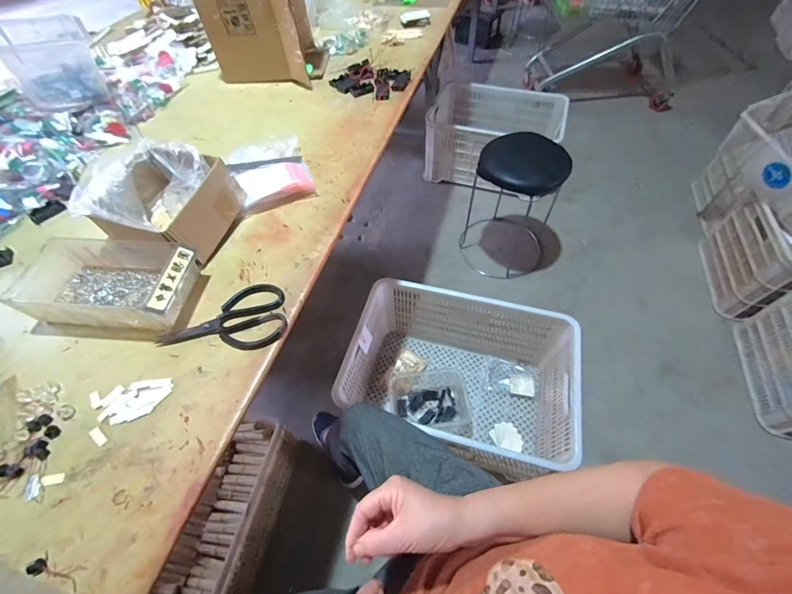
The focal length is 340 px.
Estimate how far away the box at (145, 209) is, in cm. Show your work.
Opposite edges: (82, 172), (239, 217)
Actual span ≈ 28.7 cm
Span in pixels = √((239 - 82)² + (217 - 172)²) = 163 px
Distance = focal length · actual span / span in pixels = 340 · 28.7 / 163 = 59.9 cm
